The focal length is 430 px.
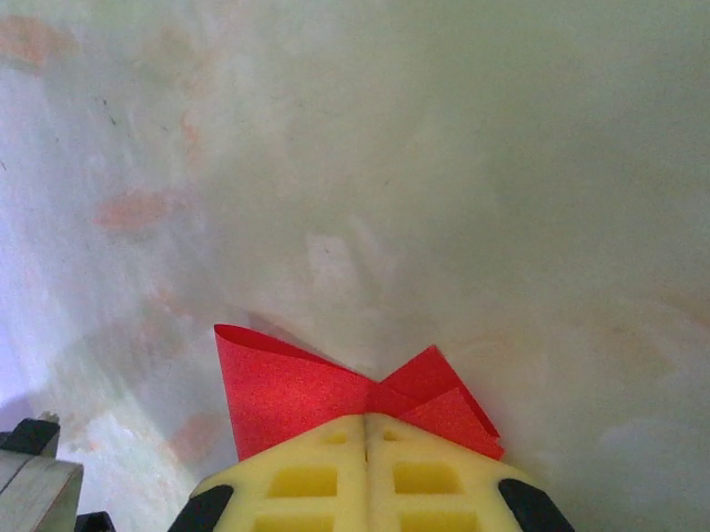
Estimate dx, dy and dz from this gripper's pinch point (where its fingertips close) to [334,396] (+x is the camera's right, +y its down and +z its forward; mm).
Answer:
(-7, -7, 4)

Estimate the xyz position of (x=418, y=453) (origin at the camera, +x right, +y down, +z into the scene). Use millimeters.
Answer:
(10, 32, 73)

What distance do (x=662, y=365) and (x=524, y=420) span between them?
23mm

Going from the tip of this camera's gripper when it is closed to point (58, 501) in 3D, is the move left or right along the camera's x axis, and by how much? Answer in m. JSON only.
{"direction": "left", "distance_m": 0.062}

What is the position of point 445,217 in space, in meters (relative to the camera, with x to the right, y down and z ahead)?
(0.014, -0.008, 0.069)

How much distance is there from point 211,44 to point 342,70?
0.137ft

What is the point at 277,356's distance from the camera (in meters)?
0.106

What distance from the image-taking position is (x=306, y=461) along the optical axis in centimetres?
7.2

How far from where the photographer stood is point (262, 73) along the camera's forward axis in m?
0.089

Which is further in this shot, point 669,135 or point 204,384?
point 204,384

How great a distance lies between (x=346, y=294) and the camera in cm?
9.0

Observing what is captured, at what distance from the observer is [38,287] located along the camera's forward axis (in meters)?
0.301

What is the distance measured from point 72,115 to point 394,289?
0.162m

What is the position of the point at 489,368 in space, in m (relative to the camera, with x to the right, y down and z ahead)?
(0.022, 0.017, 0.071)

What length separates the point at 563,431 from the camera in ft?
0.215

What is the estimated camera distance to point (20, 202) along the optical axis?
269mm

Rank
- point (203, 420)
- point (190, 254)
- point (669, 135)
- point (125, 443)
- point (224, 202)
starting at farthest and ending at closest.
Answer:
point (125, 443), point (203, 420), point (190, 254), point (224, 202), point (669, 135)

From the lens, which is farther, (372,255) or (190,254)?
(190,254)

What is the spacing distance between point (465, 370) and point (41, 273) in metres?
0.307

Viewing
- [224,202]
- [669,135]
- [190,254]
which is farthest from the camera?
[190,254]

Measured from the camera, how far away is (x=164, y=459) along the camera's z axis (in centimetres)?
20.6

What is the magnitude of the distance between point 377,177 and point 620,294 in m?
0.042

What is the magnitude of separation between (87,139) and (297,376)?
133 millimetres

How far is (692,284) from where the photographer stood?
5.0cm

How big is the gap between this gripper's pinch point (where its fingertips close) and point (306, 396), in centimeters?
1.8

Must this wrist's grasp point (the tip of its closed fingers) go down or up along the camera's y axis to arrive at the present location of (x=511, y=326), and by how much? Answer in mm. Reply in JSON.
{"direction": "up", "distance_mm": 27}
